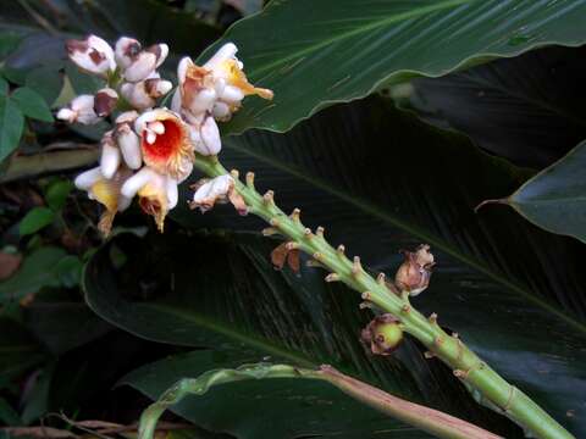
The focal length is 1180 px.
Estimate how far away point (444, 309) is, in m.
0.716
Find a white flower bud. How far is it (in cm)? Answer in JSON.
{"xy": [92, 55], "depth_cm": 50.8}
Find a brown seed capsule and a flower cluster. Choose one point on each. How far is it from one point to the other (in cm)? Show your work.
Brown seed capsule: at (415, 271), depth ≈ 51.9 cm
Flower cluster: at (155, 128), depth ≈ 48.8 cm
Gap in the image plane ≈ 12.6 cm
Depth gap = 51.9 − 48.8 = 3.1 cm
Straight-line distance = √(gap in the image plane² + depth gap²) = √(12.6² + 3.1²) = 13.0 cm
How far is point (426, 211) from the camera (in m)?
0.766
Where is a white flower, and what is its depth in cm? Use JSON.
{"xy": [214, 85], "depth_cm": 51.3}
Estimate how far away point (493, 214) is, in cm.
75.2
